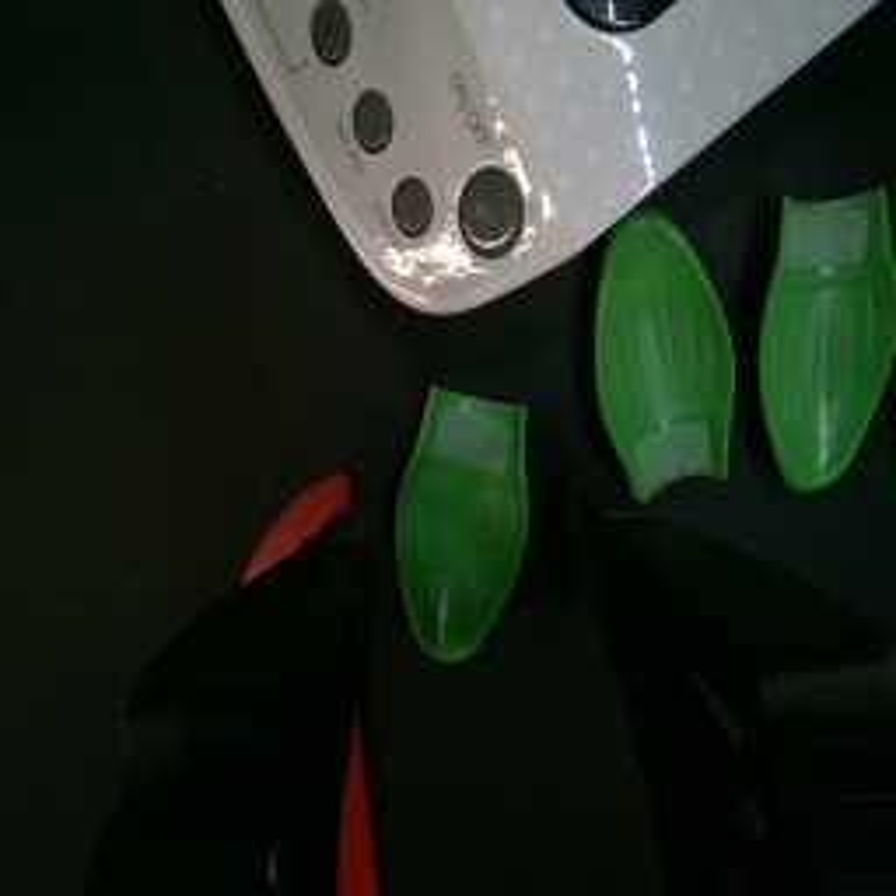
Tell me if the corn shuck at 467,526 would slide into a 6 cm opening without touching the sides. Yep.
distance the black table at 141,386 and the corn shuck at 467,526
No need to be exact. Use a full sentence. The black table at 141,386 and the corn shuck at 467,526 sit about 9 cm from each other.
